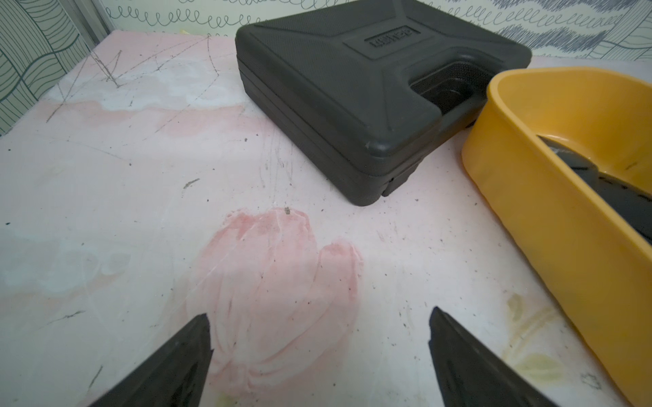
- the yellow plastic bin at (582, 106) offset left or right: Right by 0.25 m
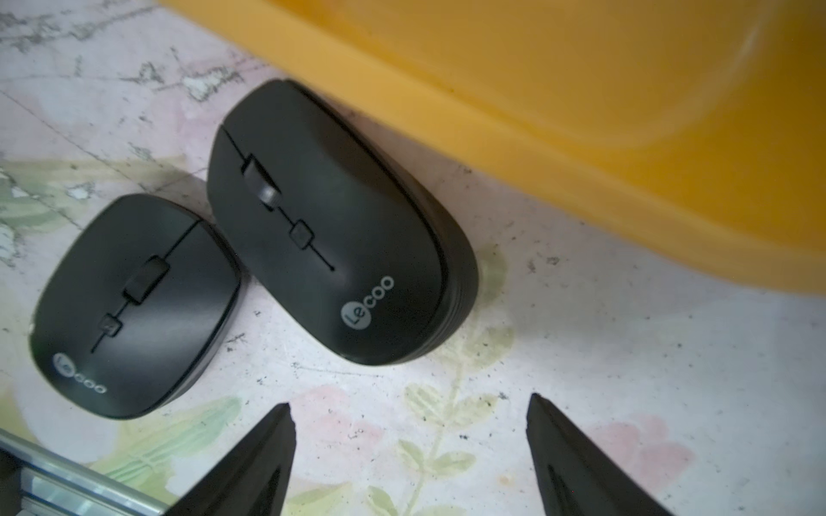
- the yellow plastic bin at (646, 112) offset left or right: Right by 0.07 m
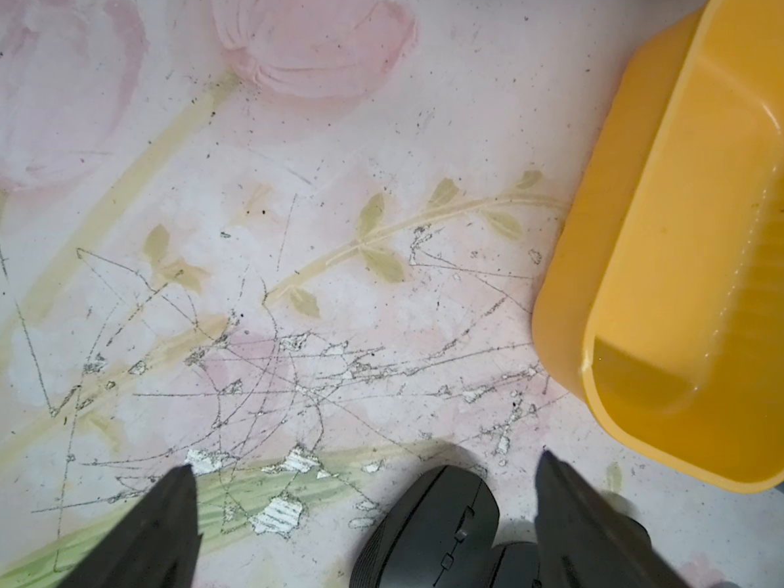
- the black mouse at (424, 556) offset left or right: Right by 0.03 m
